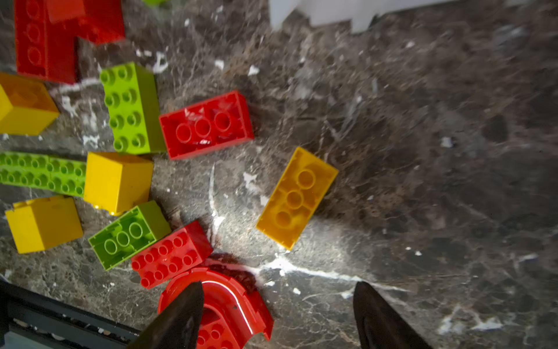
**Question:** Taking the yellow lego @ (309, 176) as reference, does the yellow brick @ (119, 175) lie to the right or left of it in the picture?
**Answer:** left

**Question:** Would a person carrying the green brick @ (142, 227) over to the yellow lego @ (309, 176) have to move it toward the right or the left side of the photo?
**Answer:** right

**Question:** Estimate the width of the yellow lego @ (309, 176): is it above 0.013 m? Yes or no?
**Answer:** yes

